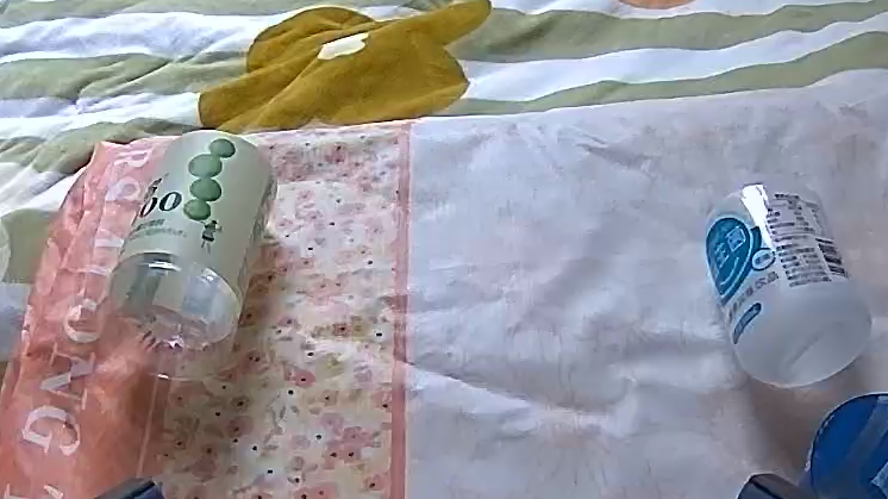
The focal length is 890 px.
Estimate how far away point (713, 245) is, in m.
0.38
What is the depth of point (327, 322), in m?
0.41
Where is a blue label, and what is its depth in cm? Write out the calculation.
Pixel: (729, 238)
Edge pixels: (718, 294), (736, 219)
Apparent span = √((736 - 718)² + (294 - 219)²) = 77 px
Real span ≈ 3.4 cm
Depth = focal length · real span / apparent span = 890 · 3.4 / 77 = 39.3 cm
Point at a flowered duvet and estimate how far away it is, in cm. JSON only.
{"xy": [7, 13], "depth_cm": 98.5}
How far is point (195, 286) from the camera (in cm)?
36.3
